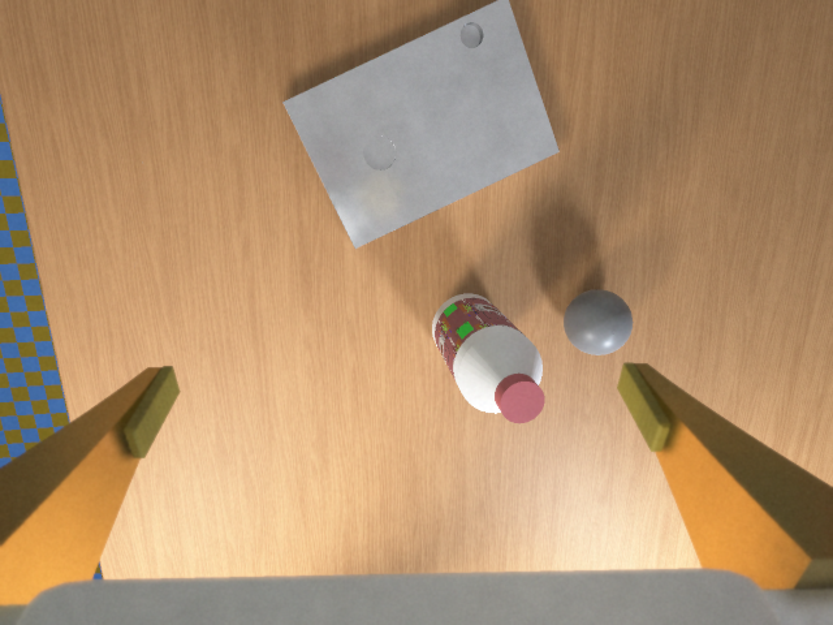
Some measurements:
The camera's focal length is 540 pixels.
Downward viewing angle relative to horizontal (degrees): 71
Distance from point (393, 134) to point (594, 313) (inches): 8.7
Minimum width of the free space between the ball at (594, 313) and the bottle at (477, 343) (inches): 2.1
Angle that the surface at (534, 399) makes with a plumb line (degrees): 90
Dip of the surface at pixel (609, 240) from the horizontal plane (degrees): 0
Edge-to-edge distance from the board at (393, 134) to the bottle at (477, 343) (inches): 3.1
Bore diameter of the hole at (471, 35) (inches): 0.7
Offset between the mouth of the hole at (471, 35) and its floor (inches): 0.4
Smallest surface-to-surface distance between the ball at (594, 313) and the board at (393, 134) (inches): 4.8
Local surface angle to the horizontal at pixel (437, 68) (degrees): 0
